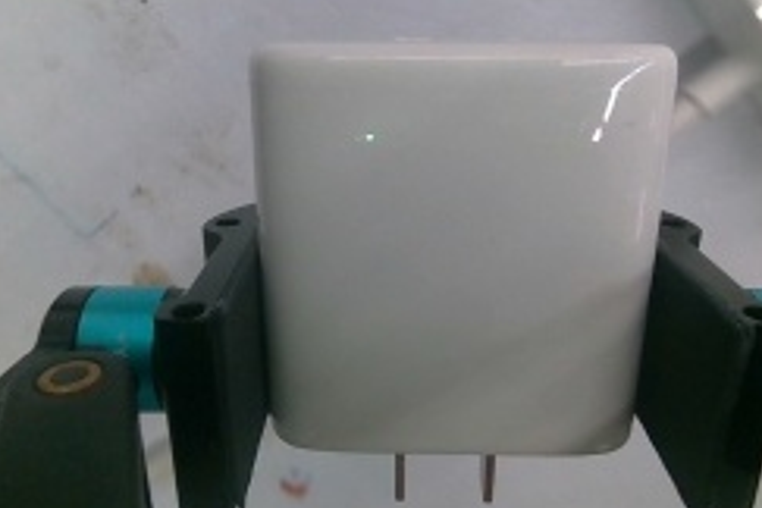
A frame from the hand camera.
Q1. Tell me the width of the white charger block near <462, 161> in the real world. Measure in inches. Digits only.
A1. 1.9

